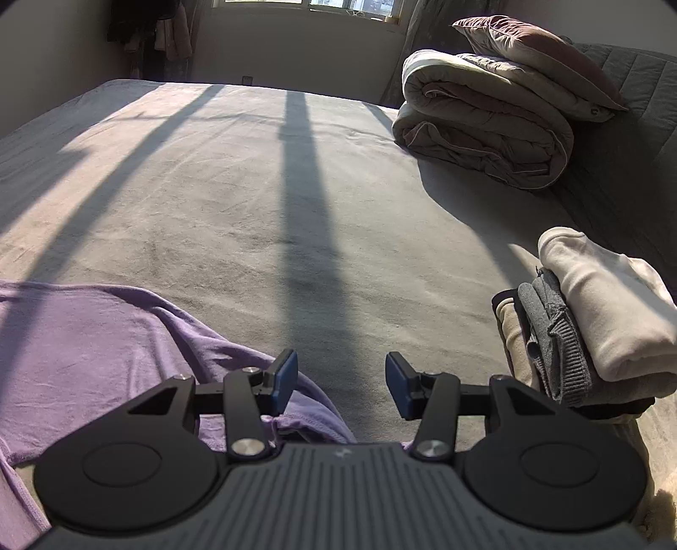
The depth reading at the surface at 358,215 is 444 millimetres.
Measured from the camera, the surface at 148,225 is 347 millimetres away.
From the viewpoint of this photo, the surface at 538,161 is 677 millimetres away.
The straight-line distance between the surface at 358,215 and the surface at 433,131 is 430 millimetres.
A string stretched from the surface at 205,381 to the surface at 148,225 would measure 241 millimetres.
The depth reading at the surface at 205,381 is 223 millimetres.
